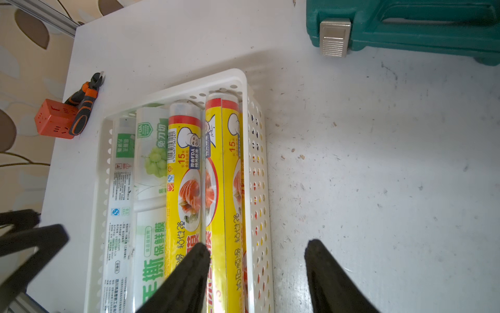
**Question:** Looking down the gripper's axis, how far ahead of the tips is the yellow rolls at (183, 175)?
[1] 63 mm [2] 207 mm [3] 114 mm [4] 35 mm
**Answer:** 3

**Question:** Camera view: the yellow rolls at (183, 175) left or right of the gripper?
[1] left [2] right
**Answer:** 1

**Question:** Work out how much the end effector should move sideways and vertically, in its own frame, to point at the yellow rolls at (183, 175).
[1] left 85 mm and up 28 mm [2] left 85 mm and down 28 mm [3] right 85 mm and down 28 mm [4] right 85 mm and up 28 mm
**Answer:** 2

